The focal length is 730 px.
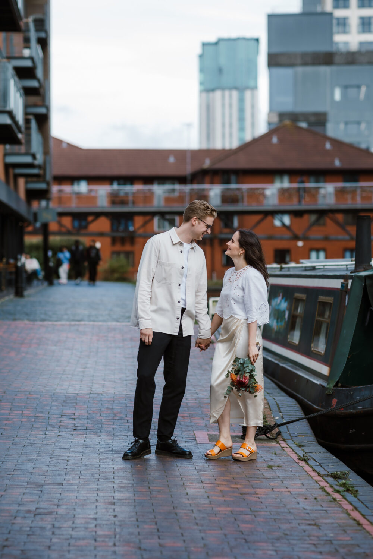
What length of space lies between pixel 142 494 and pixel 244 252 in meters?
2.00

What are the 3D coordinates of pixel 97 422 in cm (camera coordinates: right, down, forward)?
(-83, 133, 680)

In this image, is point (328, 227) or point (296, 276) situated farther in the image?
point (328, 227)

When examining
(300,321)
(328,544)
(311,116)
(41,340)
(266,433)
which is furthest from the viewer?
(311,116)

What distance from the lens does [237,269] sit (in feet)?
18.7

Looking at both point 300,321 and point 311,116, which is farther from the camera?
point 311,116

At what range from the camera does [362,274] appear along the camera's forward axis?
7.67 meters

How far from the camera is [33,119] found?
25.7 metres

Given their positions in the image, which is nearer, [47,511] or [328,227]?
[47,511]

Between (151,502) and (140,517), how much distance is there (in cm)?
29

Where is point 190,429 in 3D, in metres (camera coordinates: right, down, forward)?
(0.03, 1.37, 6.64)

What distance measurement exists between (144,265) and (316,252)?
47954 millimetres

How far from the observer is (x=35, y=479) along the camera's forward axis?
4.92 meters

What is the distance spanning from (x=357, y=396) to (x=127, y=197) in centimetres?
3341

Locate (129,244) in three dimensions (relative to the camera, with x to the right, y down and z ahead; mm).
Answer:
(-4548, -2800, 57938)

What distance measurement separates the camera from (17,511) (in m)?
4.26

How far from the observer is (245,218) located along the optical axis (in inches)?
2046

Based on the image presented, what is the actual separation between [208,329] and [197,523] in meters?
1.81

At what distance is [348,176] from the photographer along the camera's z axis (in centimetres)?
5503

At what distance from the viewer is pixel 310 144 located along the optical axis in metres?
56.3

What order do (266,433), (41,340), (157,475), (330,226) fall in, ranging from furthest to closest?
1. (330,226)
2. (41,340)
3. (266,433)
4. (157,475)

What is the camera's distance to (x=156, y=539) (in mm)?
3873

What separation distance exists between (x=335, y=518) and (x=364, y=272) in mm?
3804
